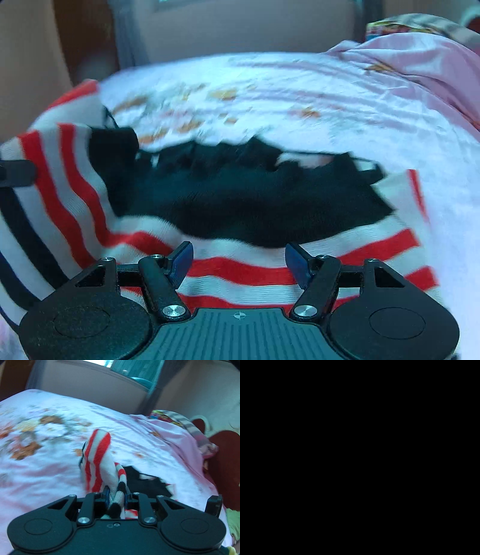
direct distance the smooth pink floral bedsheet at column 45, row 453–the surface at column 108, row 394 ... 61.9 inches
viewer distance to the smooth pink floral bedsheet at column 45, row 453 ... 11.3 inches
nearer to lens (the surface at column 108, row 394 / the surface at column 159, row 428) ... the surface at column 159, row 428
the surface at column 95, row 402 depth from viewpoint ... 60.1 inches
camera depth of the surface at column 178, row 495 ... 16.3 inches
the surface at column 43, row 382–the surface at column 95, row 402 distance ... 37.5 inches
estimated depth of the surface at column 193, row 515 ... 2.2 inches
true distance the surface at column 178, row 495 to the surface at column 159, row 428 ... 23.1 inches
